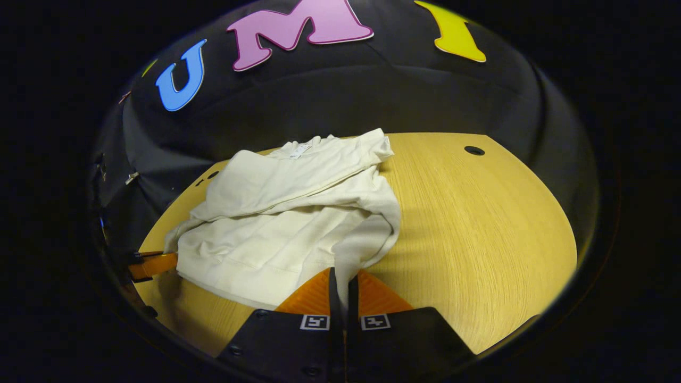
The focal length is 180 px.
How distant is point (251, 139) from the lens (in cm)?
50.9

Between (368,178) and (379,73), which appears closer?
(368,178)

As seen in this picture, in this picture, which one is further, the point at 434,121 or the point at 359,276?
the point at 434,121

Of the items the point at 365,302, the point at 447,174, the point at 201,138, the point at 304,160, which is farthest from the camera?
the point at 201,138

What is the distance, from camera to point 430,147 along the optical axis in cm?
37.1

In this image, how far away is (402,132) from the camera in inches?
18.18

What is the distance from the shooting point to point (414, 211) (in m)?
0.22

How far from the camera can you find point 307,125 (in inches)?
18.33

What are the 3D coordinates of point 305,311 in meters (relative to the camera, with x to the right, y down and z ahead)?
(-0.021, 0.076, 0.077)

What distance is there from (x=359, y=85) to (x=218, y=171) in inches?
23.10

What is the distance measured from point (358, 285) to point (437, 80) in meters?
0.51

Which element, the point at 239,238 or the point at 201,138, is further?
the point at 201,138

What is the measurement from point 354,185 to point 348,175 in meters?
0.03

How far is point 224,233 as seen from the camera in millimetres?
235

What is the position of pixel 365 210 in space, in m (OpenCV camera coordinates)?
(0.033, 0.022, 0.222)

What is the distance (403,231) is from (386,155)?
150 mm

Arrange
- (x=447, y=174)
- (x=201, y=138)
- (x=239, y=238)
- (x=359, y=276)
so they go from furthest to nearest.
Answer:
(x=201, y=138) → (x=447, y=174) → (x=239, y=238) → (x=359, y=276)

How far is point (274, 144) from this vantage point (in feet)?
1.76

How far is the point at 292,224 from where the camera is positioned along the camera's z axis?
233 millimetres

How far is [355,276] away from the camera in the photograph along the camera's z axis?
0.12 meters

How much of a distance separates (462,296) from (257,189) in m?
0.38

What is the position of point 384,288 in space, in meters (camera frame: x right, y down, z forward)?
(0.031, 0.074, 0.103)

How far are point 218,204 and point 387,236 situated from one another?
0.31 metres
